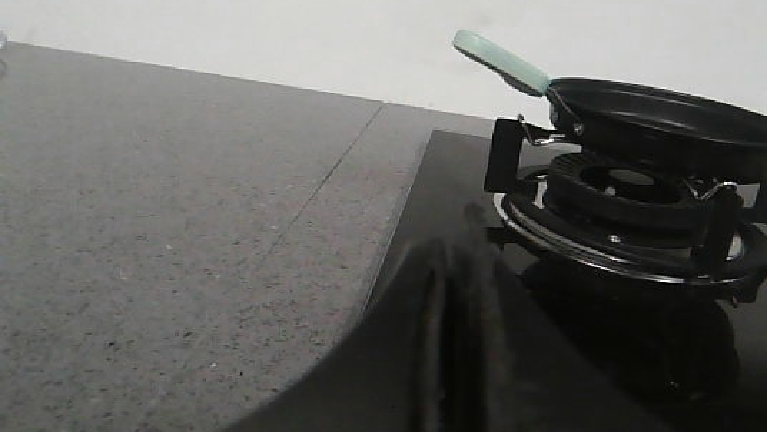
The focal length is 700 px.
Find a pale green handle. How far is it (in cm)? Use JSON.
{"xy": [517, 72], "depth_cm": 39.9}
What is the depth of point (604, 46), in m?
0.722
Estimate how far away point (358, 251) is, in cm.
39.4
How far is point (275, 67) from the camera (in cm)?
74.8
